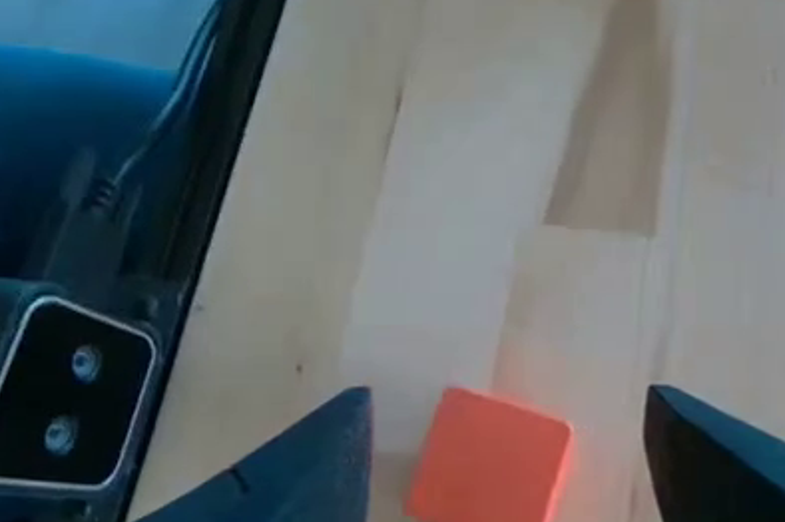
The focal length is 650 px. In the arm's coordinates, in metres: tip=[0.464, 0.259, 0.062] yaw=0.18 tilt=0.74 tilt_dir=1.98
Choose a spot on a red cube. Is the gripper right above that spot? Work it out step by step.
Red cube: pixel (493, 469)
Where the gripper would land: (533, 437)
Offset right in the image ≈ -0.008 m
Offset up in the image ≈ -0.007 m
Image right, in the arm's axes = (cos(yaw), sin(yaw)) = (cos(0.18), sin(0.18)) = (0.984, 0.179)
Image up, in the arm's axes = (-sin(yaw), cos(yaw)) = (-0.179, 0.984)
Move = offset right × image right + offset up × image up = -0.008 × (0.984, 0.179) + (-0.007) × (-0.179, 0.984) = (-0.007, -0.008) m
Target = tip + move = (0.464, 0.259) + (-0.007, -0.008) = (0.457, 0.251) m
Distance to move = √((-0.007)² + (-0.008)²) = 0.011 m
Lined up (within 0.02 m)? 0.011 < 0.02, so yes
